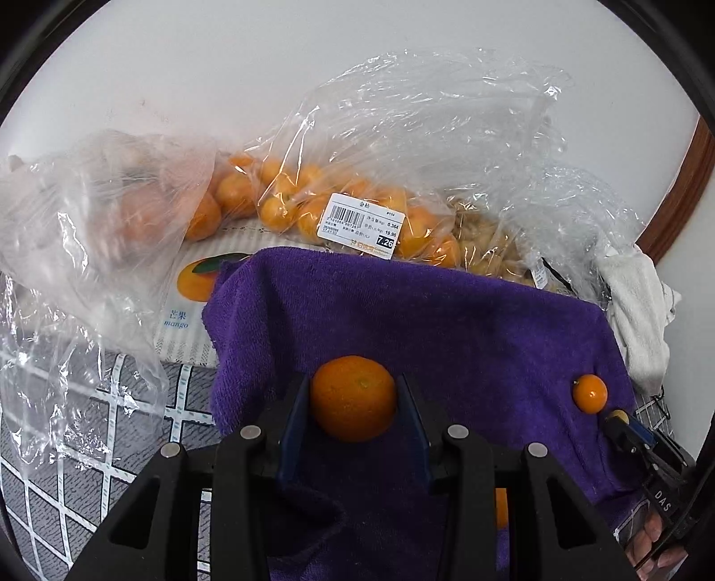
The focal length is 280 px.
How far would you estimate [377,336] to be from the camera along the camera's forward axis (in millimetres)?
159

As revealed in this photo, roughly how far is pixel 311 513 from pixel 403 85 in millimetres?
283

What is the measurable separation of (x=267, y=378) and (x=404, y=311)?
9.0 centimetres

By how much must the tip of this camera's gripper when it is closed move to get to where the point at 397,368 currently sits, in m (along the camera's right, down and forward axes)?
(0.026, -0.001, 0.023)

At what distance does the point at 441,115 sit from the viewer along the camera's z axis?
0.621 feet

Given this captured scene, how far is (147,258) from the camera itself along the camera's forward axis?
12.6 centimetres

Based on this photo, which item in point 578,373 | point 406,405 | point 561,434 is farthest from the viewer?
point 578,373

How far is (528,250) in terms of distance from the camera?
214mm

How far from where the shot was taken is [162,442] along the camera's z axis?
0.098 meters

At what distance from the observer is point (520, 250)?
21.2cm

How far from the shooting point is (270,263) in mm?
136

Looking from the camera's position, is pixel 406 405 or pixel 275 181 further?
pixel 275 181

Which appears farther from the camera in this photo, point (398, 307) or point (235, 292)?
point (398, 307)

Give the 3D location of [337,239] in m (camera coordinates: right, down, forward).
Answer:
(-0.012, -0.050, 0.193)

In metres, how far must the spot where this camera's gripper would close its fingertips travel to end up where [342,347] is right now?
0.026

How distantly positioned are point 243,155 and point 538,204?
0.294 meters

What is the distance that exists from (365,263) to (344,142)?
113 millimetres

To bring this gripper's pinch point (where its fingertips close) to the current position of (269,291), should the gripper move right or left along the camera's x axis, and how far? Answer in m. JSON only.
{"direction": "left", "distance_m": 0.042}

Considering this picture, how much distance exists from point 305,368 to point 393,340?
55mm

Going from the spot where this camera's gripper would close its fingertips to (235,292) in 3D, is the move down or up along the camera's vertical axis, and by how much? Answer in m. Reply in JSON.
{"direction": "up", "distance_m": 0.043}

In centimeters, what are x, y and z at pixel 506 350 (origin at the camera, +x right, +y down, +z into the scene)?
(11.3, 3.0, 18.0)

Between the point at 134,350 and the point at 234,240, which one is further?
the point at 234,240

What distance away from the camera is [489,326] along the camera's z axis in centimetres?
18.3

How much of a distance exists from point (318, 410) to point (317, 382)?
1.2 centimetres

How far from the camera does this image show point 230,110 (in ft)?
0.625

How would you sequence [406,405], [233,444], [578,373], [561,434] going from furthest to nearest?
[578,373] > [561,434] > [406,405] > [233,444]

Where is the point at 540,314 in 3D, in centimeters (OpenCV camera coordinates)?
(15.3, 0.4, 18.8)
